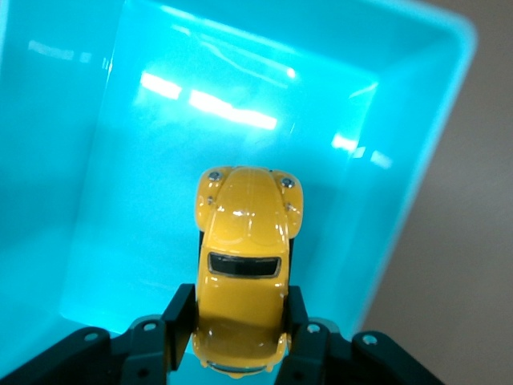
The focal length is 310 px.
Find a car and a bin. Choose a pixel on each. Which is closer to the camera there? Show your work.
Car: at (244, 265), depth: about 12.8 cm
Bin: at (393, 176), depth: about 21.8 cm
Compare the depths: 12.8 < 21.8
Answer: car
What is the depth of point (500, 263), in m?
0.294
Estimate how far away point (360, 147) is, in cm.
26.5
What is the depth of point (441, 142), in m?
0.272
